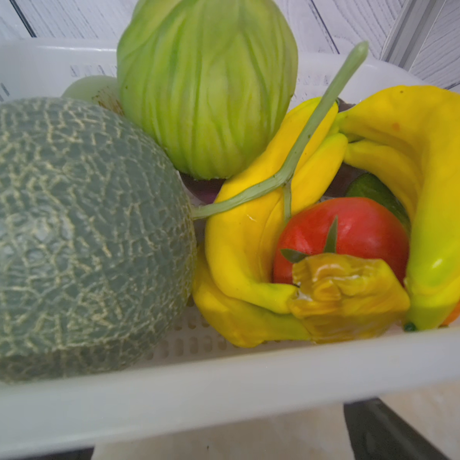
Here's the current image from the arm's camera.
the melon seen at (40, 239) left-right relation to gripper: left
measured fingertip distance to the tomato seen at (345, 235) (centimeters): 7.8
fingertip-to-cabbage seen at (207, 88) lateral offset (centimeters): 0.6 to the left
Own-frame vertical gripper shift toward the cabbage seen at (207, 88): up
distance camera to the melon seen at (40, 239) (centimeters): 6.3
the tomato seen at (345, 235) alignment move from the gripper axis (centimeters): 5.3 to the right, 4.0 up
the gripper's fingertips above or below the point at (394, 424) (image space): above
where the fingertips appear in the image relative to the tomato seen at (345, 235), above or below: below
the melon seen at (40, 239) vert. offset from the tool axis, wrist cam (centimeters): 6.1 up
